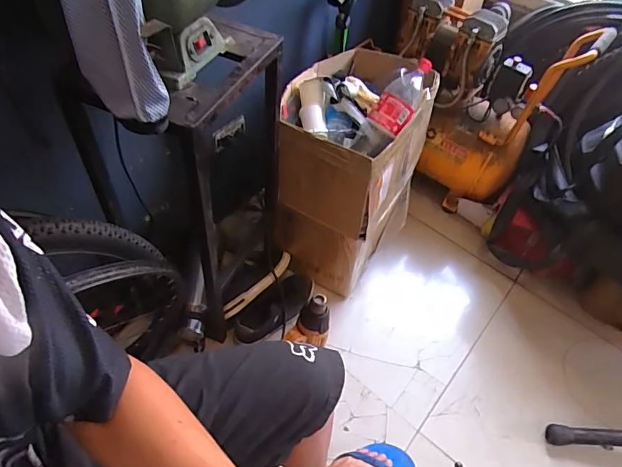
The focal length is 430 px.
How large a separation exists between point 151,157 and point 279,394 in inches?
26.71

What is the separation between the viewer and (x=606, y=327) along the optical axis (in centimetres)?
127.5

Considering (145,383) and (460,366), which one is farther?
(460,366)

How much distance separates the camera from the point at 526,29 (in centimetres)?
134.3

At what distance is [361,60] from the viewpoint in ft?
3.770

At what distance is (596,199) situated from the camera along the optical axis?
1080 millimetres

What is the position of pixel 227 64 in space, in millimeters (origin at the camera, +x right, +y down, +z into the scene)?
(-137, -277, 711)

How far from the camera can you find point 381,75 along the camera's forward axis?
1.174 m

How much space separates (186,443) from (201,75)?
524mm

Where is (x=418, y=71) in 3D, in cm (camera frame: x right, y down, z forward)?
(24.2, -36.3, 97.2)

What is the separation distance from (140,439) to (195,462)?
5.3cm

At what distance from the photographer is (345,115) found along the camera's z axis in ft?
3.447

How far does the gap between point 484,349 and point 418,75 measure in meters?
0.759

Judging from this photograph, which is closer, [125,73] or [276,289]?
[125,73]

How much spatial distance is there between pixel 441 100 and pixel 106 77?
1025mm

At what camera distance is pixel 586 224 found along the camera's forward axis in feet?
3.623

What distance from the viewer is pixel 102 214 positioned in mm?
851

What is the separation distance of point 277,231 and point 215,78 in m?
0.582

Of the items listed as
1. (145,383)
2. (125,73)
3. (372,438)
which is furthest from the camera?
(372,438)

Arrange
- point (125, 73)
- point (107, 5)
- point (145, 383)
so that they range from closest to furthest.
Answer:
point (145, 383), point (107, 5), point (125, 73)

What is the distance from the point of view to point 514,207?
4.231 ft

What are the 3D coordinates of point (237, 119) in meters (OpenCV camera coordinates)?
(-0.198, -0.307, 1.164)

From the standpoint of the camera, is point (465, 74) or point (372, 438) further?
point (465, 74)
